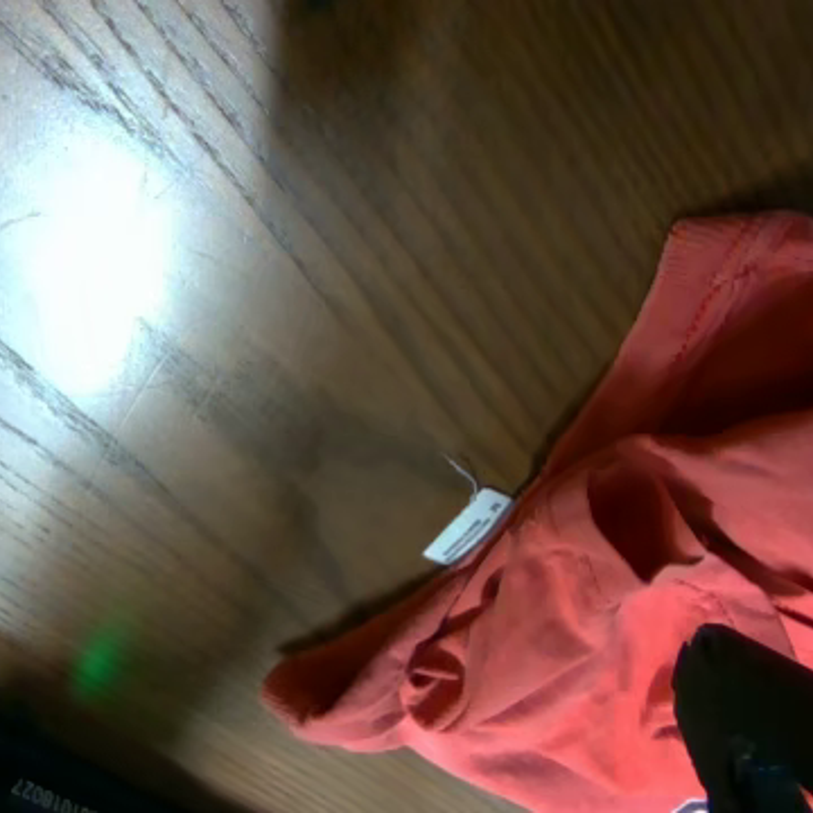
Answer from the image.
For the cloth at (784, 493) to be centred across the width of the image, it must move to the left.
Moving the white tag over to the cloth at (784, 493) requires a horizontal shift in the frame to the right.
